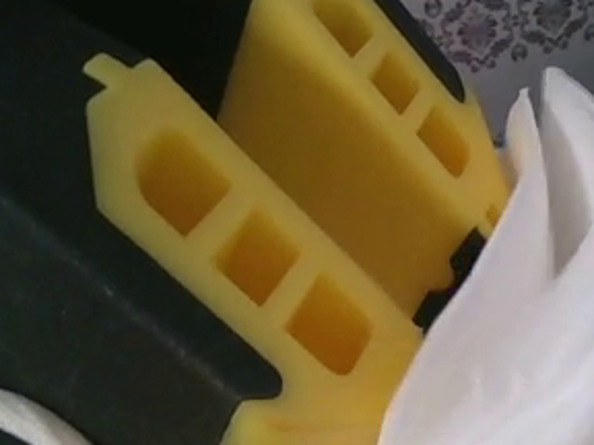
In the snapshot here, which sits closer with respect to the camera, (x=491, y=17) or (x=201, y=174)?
(x=201, y=174)

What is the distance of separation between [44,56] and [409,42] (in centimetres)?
5.8

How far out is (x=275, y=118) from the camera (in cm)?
12.3

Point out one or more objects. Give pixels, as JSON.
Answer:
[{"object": "napkins", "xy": [541, 392]}]

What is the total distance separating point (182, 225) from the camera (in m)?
0.095

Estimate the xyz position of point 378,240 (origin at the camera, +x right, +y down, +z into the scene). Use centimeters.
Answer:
(1.3, 0.3, 12.5)

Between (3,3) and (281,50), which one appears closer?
(3,3)

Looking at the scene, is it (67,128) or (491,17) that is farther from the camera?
(491,17)

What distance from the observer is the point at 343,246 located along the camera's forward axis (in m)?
0.129

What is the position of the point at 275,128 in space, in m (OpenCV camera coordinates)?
(-0.003, -0.014, 0.123)

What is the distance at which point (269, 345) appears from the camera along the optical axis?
0.276ft

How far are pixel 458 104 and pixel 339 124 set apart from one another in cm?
2.2

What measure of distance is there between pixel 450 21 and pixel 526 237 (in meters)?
0.546

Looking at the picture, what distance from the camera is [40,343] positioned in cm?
8.9

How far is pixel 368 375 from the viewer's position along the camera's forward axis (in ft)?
0.295

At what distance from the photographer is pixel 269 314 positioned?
3.40 inches

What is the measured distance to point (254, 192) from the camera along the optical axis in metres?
0.093
